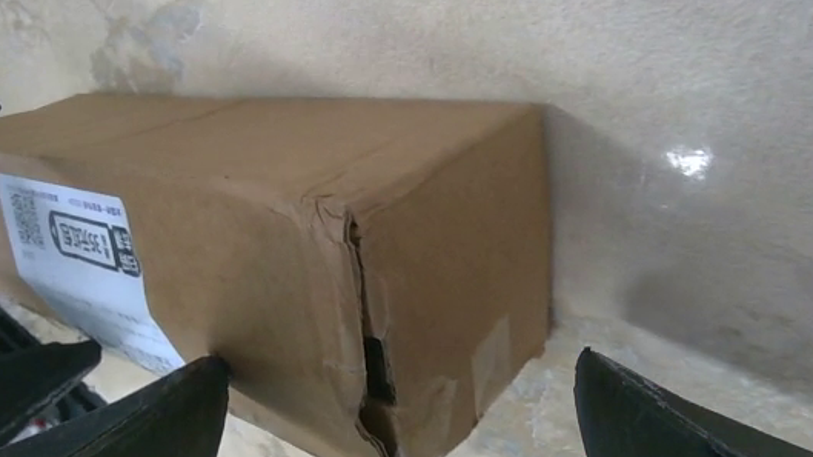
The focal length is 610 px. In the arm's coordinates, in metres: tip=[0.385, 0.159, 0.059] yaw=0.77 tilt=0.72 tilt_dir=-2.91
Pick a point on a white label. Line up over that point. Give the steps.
White label: pixel (68, 233)
Going straight down, the gripper lands at: (396, 365)
Error right in the picture ≈ -0.094 m
Error up in the picture ≈ 0.020 m
Picture right, in the arm's axes = (cos(yaw), sin(yaw)) = (cos(0.77), sin(0.77)) = (0.718, 0.696)
Picture up, in the arm's axes = (-sin(yaw), cos(yaw)) = (-0.696, 0.718)
Move = error right * picture right + error up * picture up = -0.094 * (0.718, 0.696) + 0.020 * (-0.696, 0.718) = (-0.081, -0.051) m
Goal = tip + move = (0.385, 0.159) + (-0.081, -0.051) = (0.304, 0.108) m
Distance to move = sqrt((-0.081)^2 + (-0.051)^2) = 0.096 m
Already lined up (within 0.02 m)? 0.096 >= 0.02, so no
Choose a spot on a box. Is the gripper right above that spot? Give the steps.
Box: pixel (351, 248)
Going straight down, the gripper lands at: (396, 365)
Error right in the picture ≈ 0.010 m, after correcting for the viewing angle (in raw pixels, the point is left of the landing spot)
Error up in the picture ≈ 0.045 m
Picture right, in the arm's axes = (cos(yaw), sin(yaw)) = (cos(0.77), sin(0.77)) = (0.718, 0.696)
Picture up, in the arm's axes = (-sin(yaw), cos(yaw)) = (-0.696, 0.718)
Move = error right * picture right + error up * picture up = 0.010 * (0.718, 0.696) + 0.045 * (-0.696, 0.718) = (-0.024, 0.039) m
Goal = tip + move = (0.385, 0.159) + (-0.024, 0.039) = (0.361, 0.198) m
Distance to move = sqrt((-0.024)^2 + 0.039^2) = 0.046 m
Lined up (within 0.02 m)? 0.046 >= 0.02, so no
